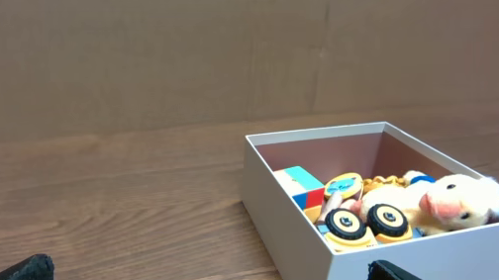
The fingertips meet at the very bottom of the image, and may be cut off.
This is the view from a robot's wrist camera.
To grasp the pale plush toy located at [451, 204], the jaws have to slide right.
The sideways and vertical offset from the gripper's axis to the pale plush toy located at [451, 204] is 0.204 metres to the right and 0.082 metres down.
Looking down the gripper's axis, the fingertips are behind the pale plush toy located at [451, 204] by 0.155 metres.
